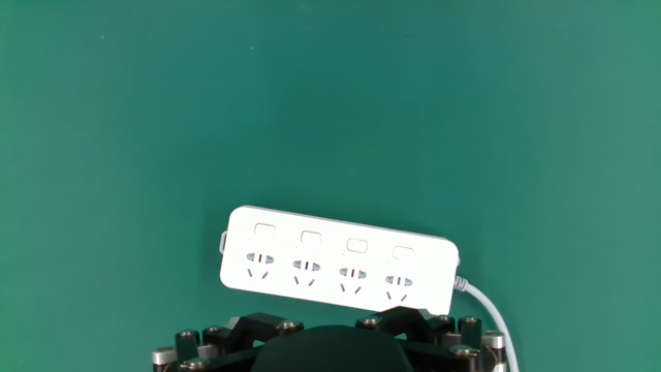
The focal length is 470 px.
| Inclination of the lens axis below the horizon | 89° |
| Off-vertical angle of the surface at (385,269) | 89° |
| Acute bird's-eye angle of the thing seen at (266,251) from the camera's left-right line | 9° |
